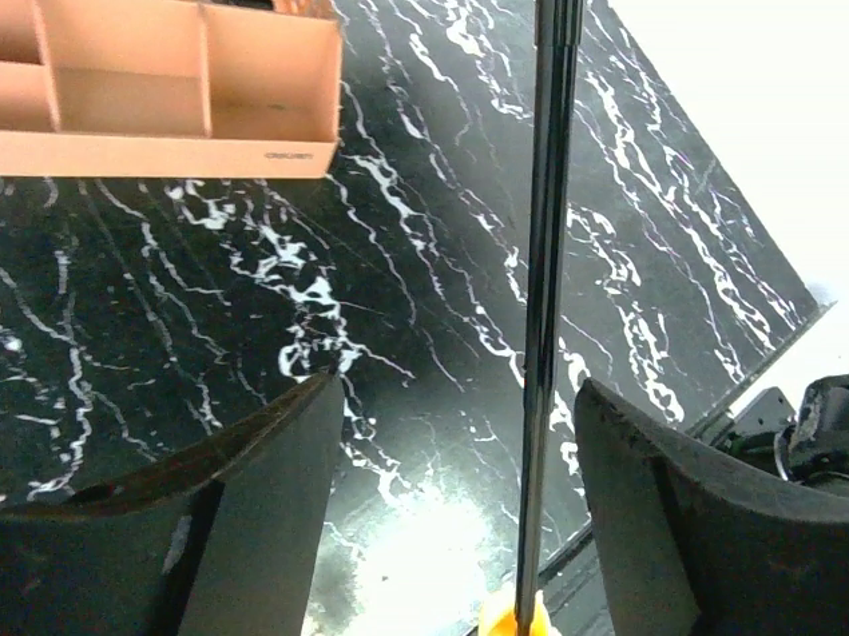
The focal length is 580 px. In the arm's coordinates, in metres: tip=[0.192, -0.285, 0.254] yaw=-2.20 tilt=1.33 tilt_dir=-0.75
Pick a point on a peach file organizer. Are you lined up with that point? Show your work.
Peach file organizer: pixel (70, 84)
Where the gripper would land if lowered straight down: (289, 498)
Error right in the picture ≈ -0.166 m
Error up in the picture ≈ 0.230 m
Picture right, in the arm's axes = (cos(yaw), sin(yaw)) = (cos(-2.20), sin(-2.20)) = (-0.589, -0.808)
Picture up, in the arm's axes = (-sin(yaw), cos(yaw)) = (0.808, -0.589)
Move = error right × picture right + error up × picture up = -0.166 × (-0.589, -0.808) + 0.230 × (0.808, -0.589) = (0.284, -0.001) m
Target = tip + move = (0.192, -0.285) + (0.284, -0.001) = (0.476, -0.286) m
Length of the move = √(0.284² + (-0.001)²) = 0.284 m
Lined up (within 0.02 m)? 0.284 ≥ 0.02, so no
